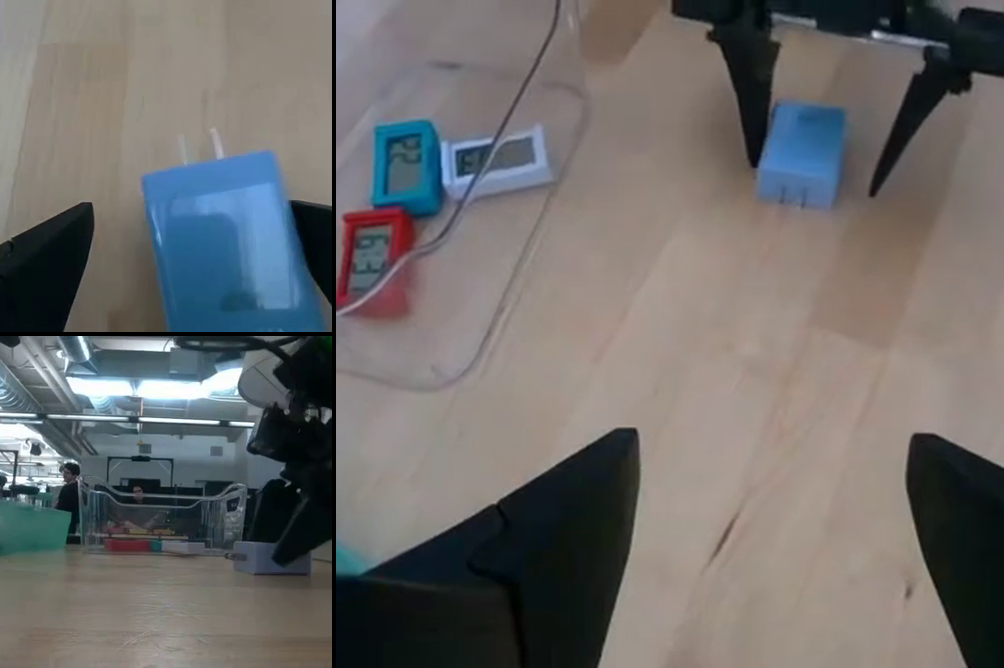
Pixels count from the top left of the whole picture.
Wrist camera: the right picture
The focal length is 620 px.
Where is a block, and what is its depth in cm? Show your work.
Pixel: (802, 155)
Edges: (794, 203), (810, 103)
Size in pixels = sqrt((810 - 794)^2 + (203 - 103)^2) = 101 px
Real size: about 6.2 cm
Distance = focal length * real size / size in pixels = 620 * 6.2 / 101 = 38.1 cm
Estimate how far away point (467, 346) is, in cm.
34.2
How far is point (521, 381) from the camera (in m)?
0.332
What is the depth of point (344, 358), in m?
0.340
